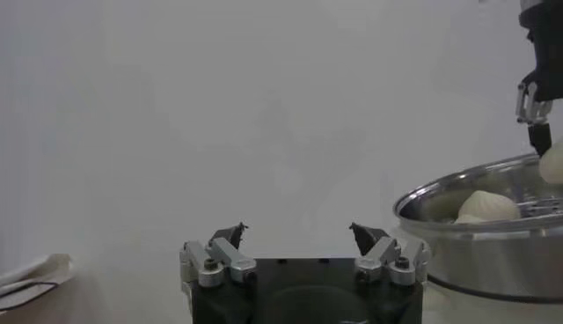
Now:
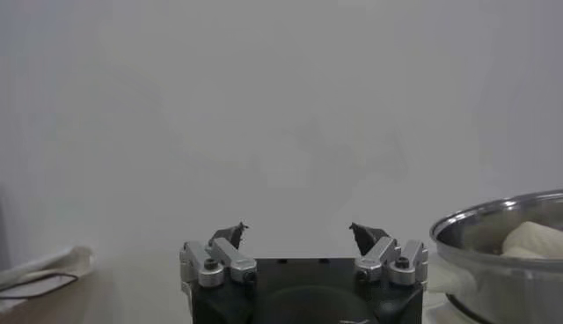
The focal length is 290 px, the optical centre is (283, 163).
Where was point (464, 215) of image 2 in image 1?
[424, 190]
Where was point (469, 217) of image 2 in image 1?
[428, 191]
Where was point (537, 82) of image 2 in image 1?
[486, 62]
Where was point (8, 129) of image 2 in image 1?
out of view
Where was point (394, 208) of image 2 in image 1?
[364, 188]
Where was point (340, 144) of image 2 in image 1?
[310, 132]
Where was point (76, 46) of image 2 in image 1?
[29, 47]
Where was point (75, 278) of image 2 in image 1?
[55, 285]
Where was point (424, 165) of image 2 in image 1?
[389, 145]
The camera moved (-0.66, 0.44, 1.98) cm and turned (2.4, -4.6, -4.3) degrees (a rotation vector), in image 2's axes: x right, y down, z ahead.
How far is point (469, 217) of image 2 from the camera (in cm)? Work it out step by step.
In image 1: (428, 191)
Lens distortion: small
Without the rotation = (428, 191) rotated by (-2.4, 4.6, 4.3) degrees = (456, 217)
Parallax in x = 456 - 469 = -13 px
Pixels from centre = 456 - 283 = 173 px
Depth = (focal length × move right - pixels from centre × move ahead) / parallax = (290 × (-0.66) - 173 × 1.98) / (-13) = (-191.4 - 342.54) / (-13) = -533.94 / (-13) = 41.1 cm
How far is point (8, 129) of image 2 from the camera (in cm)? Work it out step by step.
In image 1: out of view, so can't triangulate
Depth ≈ 63.9 cm
